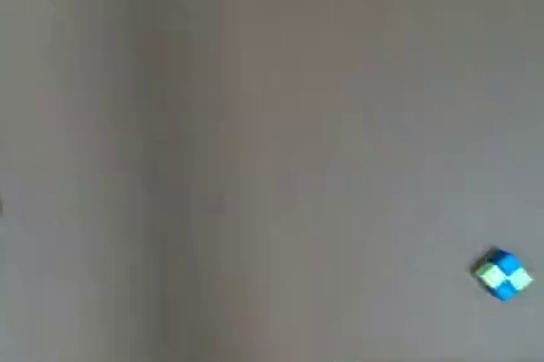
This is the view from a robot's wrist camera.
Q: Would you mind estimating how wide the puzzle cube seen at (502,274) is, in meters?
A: ~0.050 m.
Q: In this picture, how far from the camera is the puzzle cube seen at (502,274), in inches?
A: ~21.5 in.
